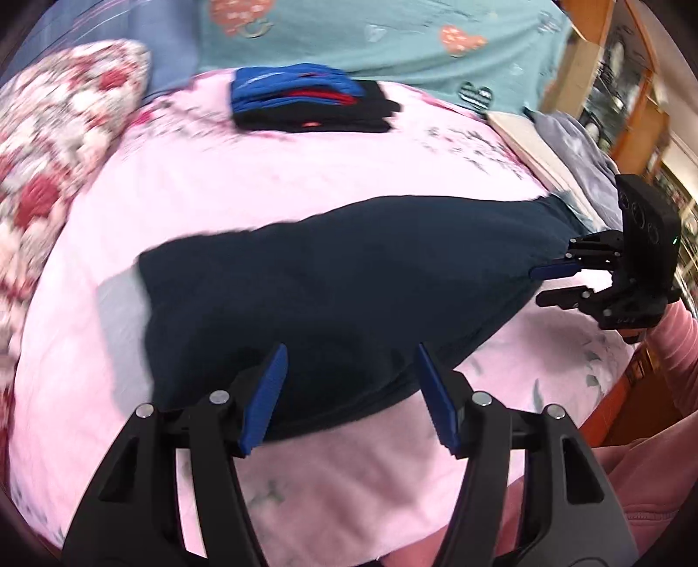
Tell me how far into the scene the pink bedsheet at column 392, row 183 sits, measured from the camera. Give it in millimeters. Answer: 342 millimeters
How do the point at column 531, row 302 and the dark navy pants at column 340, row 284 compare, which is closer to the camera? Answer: The dark navy pants at column 340, row 284
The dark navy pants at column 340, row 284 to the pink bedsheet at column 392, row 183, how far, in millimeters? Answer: 207 millimeters
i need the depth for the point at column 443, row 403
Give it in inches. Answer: 3.1 inches
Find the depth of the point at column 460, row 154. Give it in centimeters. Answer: 47.2 centimeters
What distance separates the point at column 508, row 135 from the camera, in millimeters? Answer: 622 millimeters
